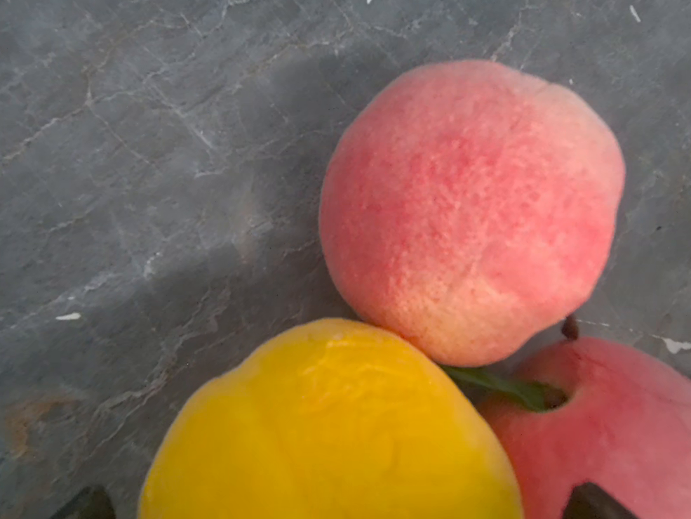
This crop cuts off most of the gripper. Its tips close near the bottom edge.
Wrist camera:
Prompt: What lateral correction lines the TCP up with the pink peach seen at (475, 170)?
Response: right by 3 cm

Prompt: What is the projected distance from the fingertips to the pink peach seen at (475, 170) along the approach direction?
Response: 3 cm

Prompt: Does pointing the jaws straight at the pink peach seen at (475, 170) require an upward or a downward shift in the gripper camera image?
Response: up

